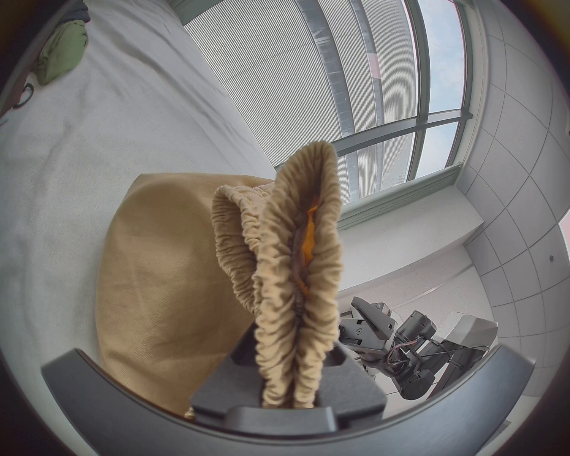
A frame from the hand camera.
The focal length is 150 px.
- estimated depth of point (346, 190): 64in
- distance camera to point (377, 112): 42in
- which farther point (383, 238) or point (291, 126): Point (383, 238)
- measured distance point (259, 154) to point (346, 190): 45in
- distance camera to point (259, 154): 34in
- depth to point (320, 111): 40in
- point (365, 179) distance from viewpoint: 62in
